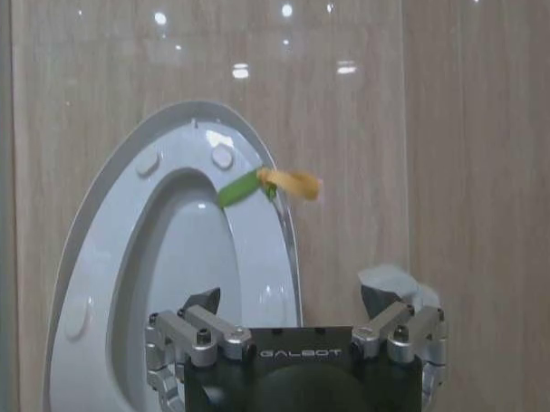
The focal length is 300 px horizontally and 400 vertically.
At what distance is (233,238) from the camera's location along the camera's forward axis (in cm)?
46.3

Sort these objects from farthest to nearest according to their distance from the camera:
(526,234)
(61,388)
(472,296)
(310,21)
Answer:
(310,21)
(472,296)
(61,388)
(526,234)

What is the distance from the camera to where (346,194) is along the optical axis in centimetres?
77.3

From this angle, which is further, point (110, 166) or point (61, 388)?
point (110, 166)

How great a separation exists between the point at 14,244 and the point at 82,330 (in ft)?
1.792

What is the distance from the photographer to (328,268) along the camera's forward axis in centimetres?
76.7

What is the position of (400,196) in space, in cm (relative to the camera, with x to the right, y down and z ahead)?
(33.0, -2.0, 76.4)

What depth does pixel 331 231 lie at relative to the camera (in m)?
0.771

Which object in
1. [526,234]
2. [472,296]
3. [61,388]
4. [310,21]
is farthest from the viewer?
[310,21]

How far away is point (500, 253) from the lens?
42.8cm

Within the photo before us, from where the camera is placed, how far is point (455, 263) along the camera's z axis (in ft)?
1.805

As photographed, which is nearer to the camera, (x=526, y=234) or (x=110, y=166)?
(x=526, y=234)

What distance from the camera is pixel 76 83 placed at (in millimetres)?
800

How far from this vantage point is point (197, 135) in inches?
20.96

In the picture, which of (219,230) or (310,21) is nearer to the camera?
(219,230)

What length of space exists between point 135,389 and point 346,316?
0.506 meters

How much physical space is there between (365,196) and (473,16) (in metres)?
0.377

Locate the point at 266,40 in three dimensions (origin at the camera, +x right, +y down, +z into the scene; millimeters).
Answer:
(-22, -336, 787)

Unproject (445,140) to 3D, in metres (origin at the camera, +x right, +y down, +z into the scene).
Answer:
(0.342, -0.099, 0.575)

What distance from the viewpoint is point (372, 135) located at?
30.46 inches

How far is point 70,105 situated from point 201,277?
60.0 cm

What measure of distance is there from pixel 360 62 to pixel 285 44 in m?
0.203

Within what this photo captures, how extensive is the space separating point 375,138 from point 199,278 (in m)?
0.531
